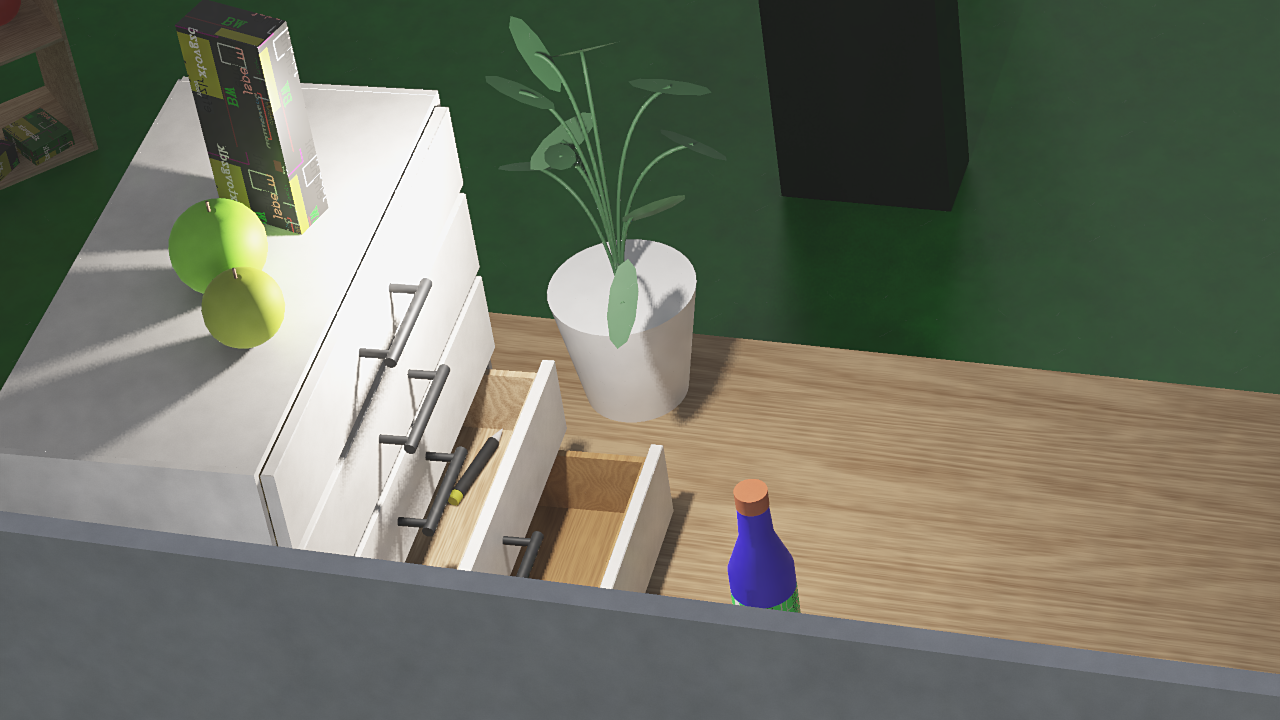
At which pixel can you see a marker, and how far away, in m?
[474, 469], 3.222 m

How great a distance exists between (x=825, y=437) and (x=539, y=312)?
1.294 metres

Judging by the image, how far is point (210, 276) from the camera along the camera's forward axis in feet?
9.235

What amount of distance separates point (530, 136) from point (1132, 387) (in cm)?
171.2

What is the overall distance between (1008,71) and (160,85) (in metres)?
1.268

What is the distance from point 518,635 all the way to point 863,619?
802mm

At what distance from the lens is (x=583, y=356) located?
3369mm

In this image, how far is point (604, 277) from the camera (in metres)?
3.392

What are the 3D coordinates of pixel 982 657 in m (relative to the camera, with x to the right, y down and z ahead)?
(0.231, 0.201, 2.310)

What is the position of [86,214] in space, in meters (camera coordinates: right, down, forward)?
(-0.794, -0.209, 4.910)

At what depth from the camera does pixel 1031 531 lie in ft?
10.630

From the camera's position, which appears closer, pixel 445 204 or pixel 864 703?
pixel 864 703

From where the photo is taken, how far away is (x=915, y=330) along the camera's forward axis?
4.499 m

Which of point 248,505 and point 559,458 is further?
point 559,458

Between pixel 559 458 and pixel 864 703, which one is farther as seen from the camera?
pixel 559 458

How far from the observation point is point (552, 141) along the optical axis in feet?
10.924

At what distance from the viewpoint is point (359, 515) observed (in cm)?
289.1

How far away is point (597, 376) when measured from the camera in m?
3.383
